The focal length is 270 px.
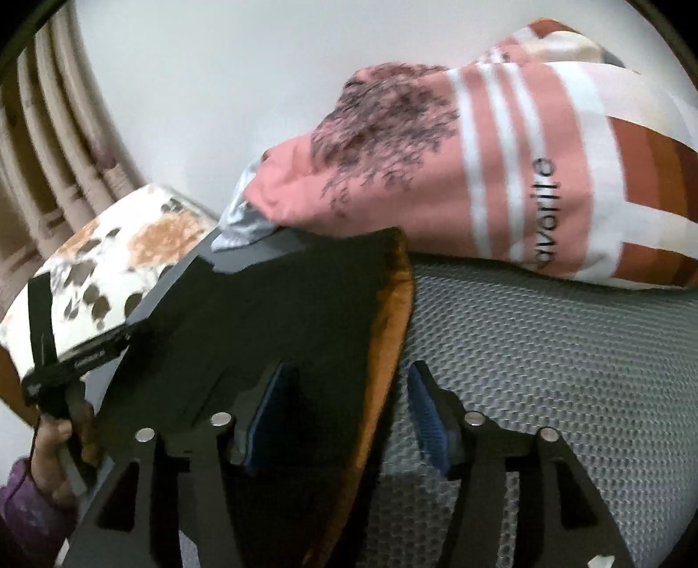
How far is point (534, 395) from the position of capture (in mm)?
102

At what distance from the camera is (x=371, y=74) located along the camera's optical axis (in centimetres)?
23.2

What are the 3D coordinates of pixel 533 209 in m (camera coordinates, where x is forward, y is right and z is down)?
(0.116, 0.098, -0.041)

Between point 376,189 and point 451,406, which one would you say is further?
point 376,189

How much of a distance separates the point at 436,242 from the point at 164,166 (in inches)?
28.26

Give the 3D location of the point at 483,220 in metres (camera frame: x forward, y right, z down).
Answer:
(0.139, 0.077, -0.037)

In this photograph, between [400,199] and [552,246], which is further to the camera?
[400,199]

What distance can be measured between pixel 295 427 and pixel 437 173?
0.152 m

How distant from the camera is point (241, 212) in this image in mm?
324

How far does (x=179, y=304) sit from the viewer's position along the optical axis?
0.234 metres

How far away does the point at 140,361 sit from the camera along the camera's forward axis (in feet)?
0.638

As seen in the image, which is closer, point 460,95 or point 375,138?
point 460,95

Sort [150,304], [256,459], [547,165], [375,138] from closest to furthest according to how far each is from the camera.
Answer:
[256,459]
[547,165]
[375,138]
[150,304]

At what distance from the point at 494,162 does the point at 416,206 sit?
56 mm

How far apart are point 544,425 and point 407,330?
98 mm

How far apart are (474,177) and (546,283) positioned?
8.6cm

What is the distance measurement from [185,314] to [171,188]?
58.2cm

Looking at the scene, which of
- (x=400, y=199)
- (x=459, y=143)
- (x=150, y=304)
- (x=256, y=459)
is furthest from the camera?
(x=150, y=304)

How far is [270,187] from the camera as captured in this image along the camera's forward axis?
0.271 metres

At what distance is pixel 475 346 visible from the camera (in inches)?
5.38

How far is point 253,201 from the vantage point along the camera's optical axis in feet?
0.911

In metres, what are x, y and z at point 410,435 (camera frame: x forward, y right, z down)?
(0.113, 0.030, 0.073)

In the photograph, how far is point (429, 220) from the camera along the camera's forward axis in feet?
0.520
